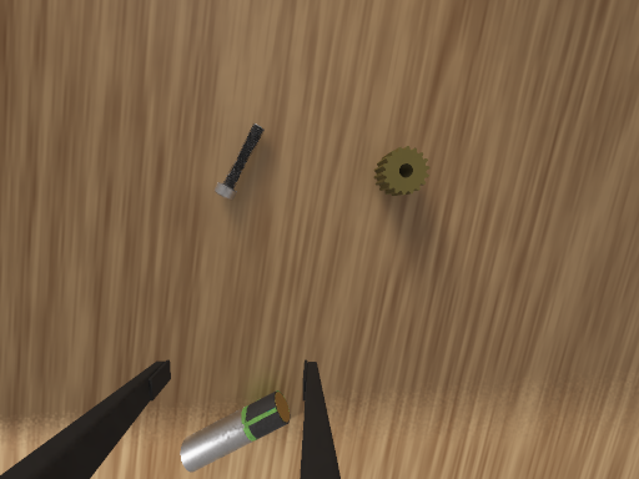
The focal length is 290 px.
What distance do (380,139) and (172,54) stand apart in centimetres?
13.5

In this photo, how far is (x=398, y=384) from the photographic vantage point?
0.659 feet

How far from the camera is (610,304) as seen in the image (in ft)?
0.648

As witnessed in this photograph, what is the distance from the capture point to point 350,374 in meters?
0.199

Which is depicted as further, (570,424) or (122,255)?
(570,424)

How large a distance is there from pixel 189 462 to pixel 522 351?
0.234 m

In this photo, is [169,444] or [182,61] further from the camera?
[169,444]

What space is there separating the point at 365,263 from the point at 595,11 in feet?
0.680

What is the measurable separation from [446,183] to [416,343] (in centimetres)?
10.9

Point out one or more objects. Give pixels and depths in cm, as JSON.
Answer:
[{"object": "bolt", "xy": [241, 164], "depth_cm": 17.2}, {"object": "battery", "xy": [235, 430], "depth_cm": 18.1}, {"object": "gear", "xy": [409, 169], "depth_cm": 16.4}]

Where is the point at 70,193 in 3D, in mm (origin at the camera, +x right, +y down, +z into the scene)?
(-156, -29, 180)

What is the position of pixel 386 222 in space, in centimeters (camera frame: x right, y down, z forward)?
(4.3, -1.1, 18.7)

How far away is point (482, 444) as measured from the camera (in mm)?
208

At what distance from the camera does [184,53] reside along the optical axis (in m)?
0.171

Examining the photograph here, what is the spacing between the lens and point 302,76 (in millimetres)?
174

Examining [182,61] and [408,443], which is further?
[408,443]

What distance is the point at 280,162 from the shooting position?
180 millimetres

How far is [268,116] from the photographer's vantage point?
0.580ft
